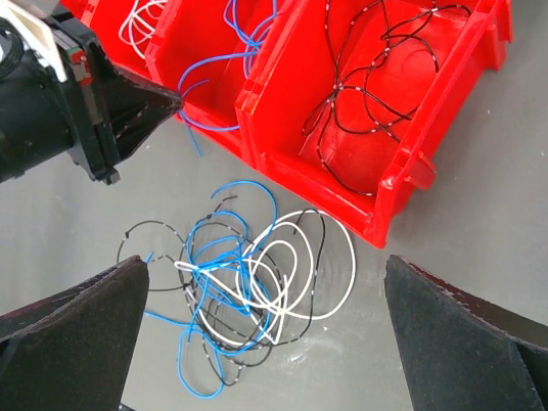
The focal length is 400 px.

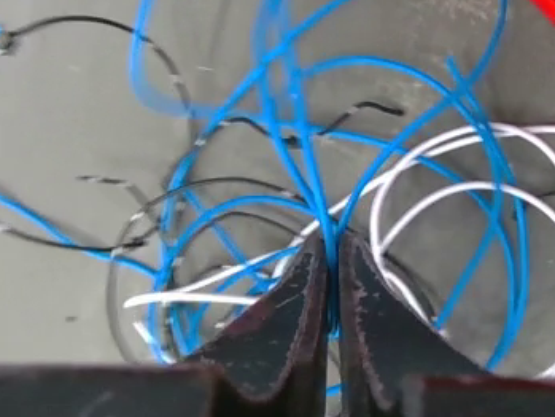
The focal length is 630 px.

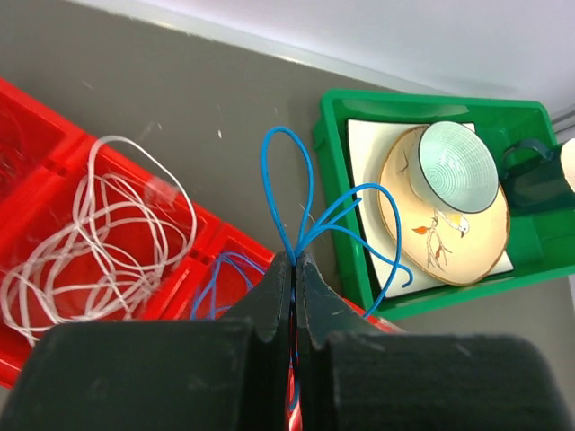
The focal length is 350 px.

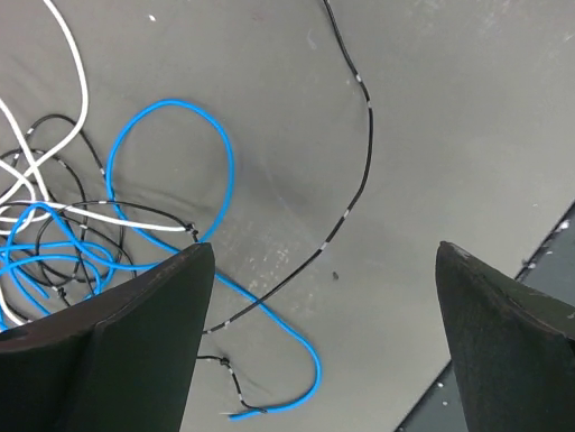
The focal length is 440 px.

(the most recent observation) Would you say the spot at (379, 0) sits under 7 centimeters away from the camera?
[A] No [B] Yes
[A] No
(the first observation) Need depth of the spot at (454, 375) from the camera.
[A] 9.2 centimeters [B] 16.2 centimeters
[A] 9.2 centimeters
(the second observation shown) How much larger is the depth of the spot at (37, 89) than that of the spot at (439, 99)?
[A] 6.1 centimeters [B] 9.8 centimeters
[A] 6.1 centimeters
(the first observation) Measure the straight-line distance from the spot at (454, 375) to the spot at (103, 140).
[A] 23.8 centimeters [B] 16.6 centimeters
[A] 23.8 centimeters
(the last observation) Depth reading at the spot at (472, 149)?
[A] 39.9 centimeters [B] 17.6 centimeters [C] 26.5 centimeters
[B] 17.6 centimeters
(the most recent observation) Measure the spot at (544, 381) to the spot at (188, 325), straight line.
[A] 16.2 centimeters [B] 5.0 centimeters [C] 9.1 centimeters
[C] 9.1 centimeters
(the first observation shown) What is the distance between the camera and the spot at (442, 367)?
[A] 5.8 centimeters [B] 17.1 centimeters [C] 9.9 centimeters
[C] 9.9 centimeters
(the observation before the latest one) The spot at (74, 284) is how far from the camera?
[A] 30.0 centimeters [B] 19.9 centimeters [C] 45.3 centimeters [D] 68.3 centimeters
[A] 30.0 centimeters
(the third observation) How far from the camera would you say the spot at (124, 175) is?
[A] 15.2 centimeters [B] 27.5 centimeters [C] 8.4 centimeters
[B] 27.5 centimeters
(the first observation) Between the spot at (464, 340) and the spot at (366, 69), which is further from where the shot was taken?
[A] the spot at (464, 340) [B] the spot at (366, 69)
[B] the spot at (366, 69)
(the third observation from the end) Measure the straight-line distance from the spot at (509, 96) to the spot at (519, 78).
0.5 centimeters.
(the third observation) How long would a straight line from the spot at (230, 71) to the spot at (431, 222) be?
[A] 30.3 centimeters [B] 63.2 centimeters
[A] 30.3 centimeters
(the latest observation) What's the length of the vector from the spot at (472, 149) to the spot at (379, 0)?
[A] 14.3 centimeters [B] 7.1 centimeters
[B] 7.1 centimeters
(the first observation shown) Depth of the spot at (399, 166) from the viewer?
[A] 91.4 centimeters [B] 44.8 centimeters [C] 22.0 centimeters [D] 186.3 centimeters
[C] 22.0 centimeters
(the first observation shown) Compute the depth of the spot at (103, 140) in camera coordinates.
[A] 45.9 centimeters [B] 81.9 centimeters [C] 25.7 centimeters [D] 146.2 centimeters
[C] 25.7 centimeters
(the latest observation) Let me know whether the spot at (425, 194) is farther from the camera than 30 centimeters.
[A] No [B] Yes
[A] No
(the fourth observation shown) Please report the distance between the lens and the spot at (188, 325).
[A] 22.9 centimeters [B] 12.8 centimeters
[B] 12.8 centimeters
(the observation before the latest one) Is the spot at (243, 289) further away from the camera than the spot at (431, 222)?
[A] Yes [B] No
[B] No
